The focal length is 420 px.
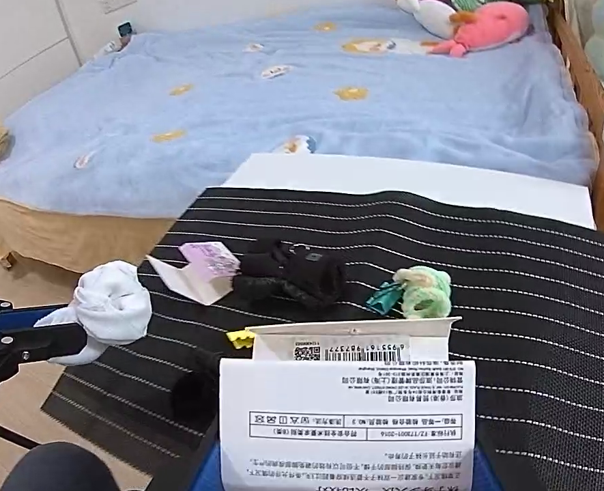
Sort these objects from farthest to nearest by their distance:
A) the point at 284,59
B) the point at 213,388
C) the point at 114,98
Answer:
the point at 114,98 > the point at 284,59 > the point at 213,388

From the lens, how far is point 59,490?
266 mm

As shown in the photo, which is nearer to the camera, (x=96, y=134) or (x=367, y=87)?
(x=367, y=87)

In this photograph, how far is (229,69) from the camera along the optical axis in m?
1.15

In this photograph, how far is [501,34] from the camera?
941mm

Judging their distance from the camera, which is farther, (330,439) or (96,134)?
(96,134)

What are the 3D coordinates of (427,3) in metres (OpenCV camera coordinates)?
(0.353, -0.757, 1.091)

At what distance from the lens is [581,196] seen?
346 mm

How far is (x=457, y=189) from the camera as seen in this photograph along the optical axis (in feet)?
1.26

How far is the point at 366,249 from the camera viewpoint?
33.3cm

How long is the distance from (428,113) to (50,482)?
2.371 ft

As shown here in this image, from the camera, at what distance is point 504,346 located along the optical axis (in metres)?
0.24

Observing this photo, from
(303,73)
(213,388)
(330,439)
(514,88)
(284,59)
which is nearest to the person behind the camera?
(330,439)

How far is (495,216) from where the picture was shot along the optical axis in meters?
0.34

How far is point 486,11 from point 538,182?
850mm

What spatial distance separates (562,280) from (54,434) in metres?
1.11

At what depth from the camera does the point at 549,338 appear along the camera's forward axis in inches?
9.37

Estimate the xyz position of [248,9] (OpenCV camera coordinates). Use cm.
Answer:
(-24.7, -101.6, 159.1)

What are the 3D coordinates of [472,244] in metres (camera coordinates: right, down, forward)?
(0.137, -0.004, 0.322)

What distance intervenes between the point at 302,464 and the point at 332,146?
55.3cm

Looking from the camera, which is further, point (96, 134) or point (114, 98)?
point (114, 98)

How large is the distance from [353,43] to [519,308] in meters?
1.08

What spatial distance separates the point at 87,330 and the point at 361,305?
182 mm
